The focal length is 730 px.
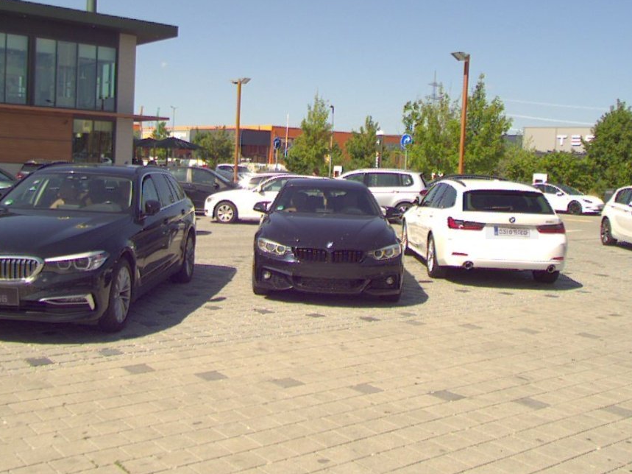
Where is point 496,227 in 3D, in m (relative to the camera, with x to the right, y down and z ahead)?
(2.42, -0.13, 10.32)

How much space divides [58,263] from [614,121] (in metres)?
41.9

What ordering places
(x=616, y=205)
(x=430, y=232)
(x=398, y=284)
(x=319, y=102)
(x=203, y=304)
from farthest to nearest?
(x=319, y=102) > (x=616, y=205) > (x=430, y=232) > (x=398, y=284) > (x=203, y=304)

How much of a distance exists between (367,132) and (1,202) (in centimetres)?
5342

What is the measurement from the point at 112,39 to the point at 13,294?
126 ft

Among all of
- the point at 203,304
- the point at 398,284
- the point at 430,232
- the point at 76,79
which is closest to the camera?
the point at 203,304

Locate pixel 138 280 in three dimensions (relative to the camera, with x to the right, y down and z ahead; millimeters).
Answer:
(-1749, 411, 7077)

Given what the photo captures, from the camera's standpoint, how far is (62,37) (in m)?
39.2

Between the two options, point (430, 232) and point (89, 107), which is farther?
point (89, 107)

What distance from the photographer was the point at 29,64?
1499 inches

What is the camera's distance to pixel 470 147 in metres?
28.7

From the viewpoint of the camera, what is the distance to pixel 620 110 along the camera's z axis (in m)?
43.6

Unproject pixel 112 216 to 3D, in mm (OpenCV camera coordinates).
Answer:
(-1998, -198, 7015)

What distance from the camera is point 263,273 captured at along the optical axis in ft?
27.8

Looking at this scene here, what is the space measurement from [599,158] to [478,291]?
119 feet

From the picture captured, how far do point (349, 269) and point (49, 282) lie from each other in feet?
11.7

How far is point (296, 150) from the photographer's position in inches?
1453

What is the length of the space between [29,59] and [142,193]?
111ft

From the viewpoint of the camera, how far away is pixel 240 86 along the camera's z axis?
123 feet

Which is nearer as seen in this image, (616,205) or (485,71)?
(616,205)

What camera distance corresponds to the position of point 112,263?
6173 millimetres

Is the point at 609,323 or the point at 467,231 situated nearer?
the point at 609,323

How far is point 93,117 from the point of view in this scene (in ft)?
134
